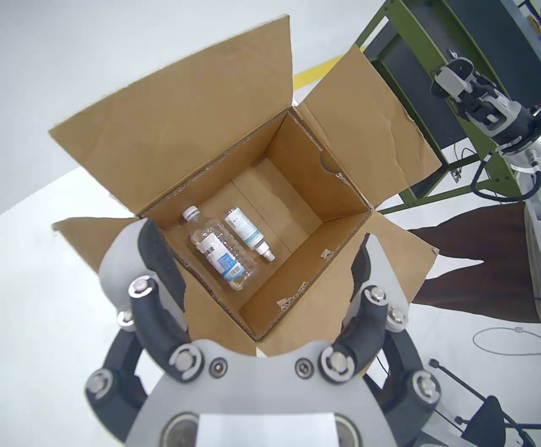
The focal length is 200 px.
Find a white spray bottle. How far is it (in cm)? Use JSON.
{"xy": [247, 233], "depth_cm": 41.9}
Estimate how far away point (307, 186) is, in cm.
45.5
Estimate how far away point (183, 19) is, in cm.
116.4
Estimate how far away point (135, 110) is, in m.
0.191
